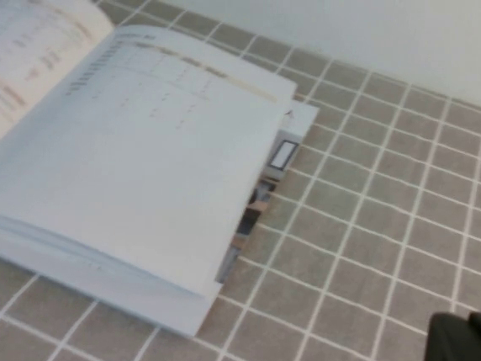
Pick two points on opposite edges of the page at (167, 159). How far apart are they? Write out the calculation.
Physical size ≈ 20.0 cm
Endpoints: (38, 105), (250, 194)
Size in pixels = sqrt((250 - 38)^2 + (194 - 105)^2) = 230 px
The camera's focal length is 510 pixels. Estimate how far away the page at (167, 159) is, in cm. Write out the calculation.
Depth = focal length * physical size / size in pixels = 510 * 20.0 / 230 = 44.3 cm
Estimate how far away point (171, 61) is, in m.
0.499
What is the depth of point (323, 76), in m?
0.557
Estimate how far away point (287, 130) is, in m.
0.488
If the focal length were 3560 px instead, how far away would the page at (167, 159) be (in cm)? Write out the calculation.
Depth = focal length * physical size / size in pixels = 3560 * 20.0 / 230 = 309.6 cm
